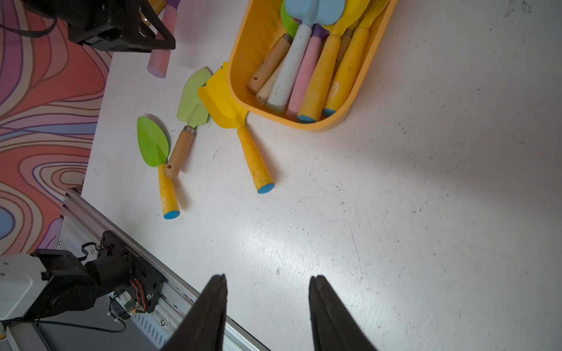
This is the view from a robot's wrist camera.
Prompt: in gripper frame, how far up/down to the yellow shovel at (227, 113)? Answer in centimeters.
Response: 2.6 up

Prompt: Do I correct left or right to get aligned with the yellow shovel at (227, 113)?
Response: left

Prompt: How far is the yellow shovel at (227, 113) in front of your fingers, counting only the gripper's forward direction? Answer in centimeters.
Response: 27.6

